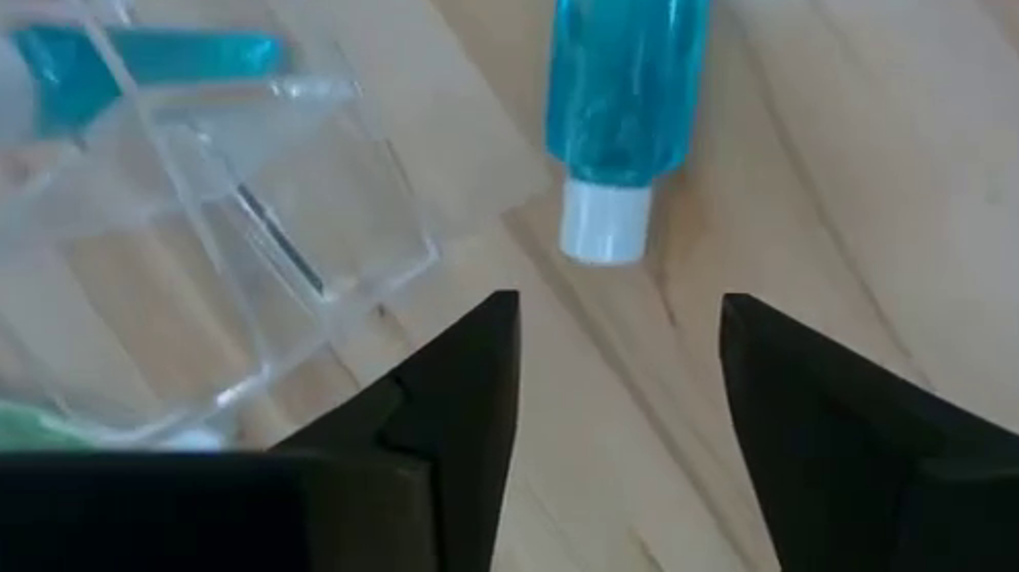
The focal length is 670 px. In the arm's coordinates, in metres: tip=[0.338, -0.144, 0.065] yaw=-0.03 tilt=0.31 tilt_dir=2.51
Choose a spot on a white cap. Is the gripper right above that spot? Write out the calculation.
White cap: at (605, 212)
Where the gripper would land: (669, 224)
Error right in the image: about -0.014 m
Error up in the image: about 0.007 m
Image right, in the arm's axes = (cos(yaw), sin(yaw)) = (cos(-0.03), sin(-0.03)) = (1.000, -0.030)
Image up, in the arm's axes = (-sin(yaw), cos(yaw)) = (0.030, 1.000)
Move = error right * image right + error up * image up = -0.014 * (1.000, -0.030) + 0.007 * (0.030, 1.000) = (-0.014, 0.007) m
New position = tip + move = (0.338, -0.144) + (-0.014, 0.007) = (0.324, -0.137) m
Distance to move = sqrt((-0.014)^2 + 0.007^2) = 0.016 m
Lined up (within 0.02 m)? 0.016 < 0.02, so yes
